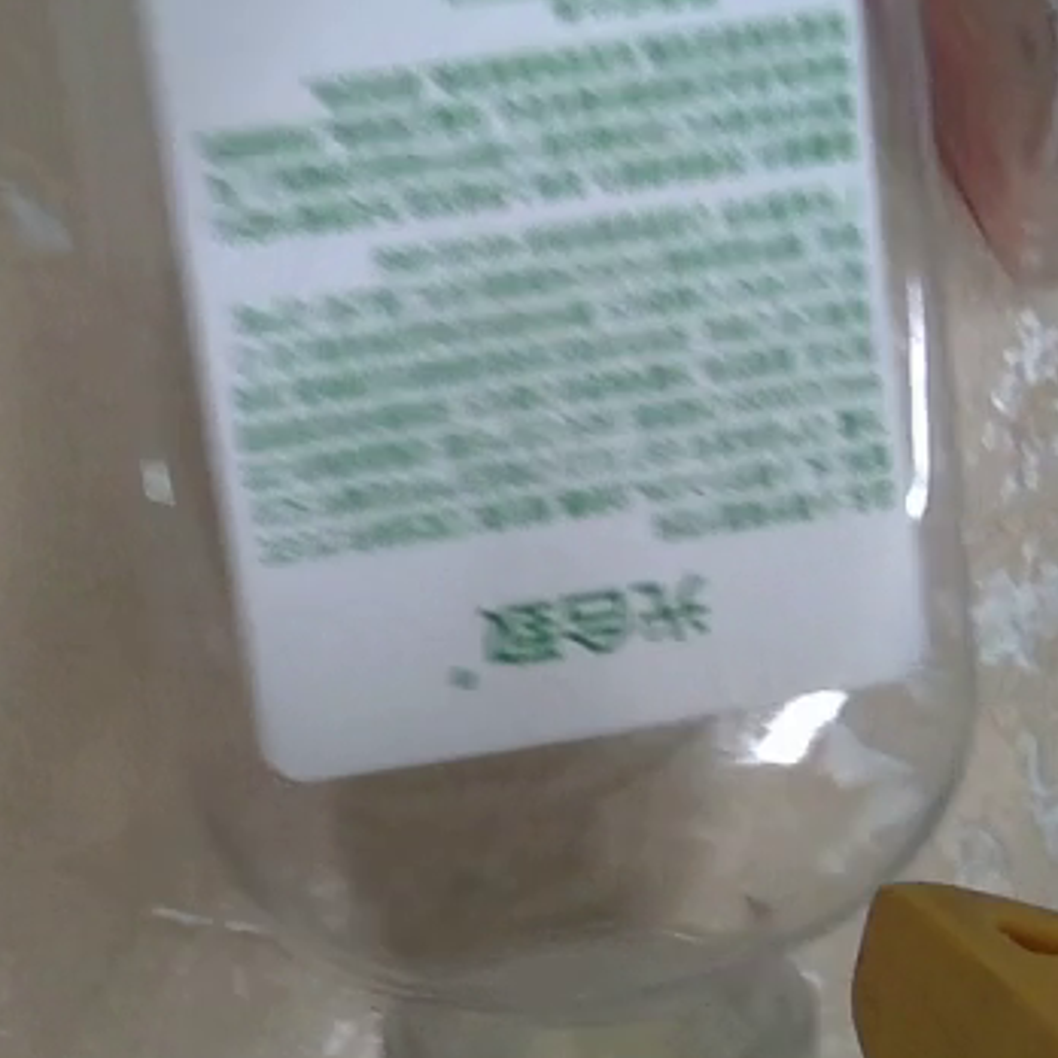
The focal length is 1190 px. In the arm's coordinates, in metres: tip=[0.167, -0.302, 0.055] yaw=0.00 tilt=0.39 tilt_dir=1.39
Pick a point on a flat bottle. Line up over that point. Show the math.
Flat bottle: pixel (554, 399)
Spot straight below the gripper: (342, 793)
Gap right in the picture ≈ 0.013 m
Gap up in the picture ≈ 0.043 m
Picture right, in the arm's axes = (cos(yaw), sin(yaw)) = (cos(0.00), sin(0.00)) = (1.000, 0.000)
Picture up, in the arm's axes = (-sin(yaw), cos(yaw)) = (0.000, 1.000)
Move = gap right × picture right + gap up × picture up = 0.013 × (1.000, 0.000) + 0.043 × (0.000, 1.000) = (0.013, 0.043) m
Target = tip + move = (0.167, -0.302) + (0.013, 0.043) = (0.180, -0.259) m
Distance to move = √(0.013² + 0.043²) = 0.045 m
Lined up before moving (within 0.02 m)? 0.045 ≥ 0.02, so no
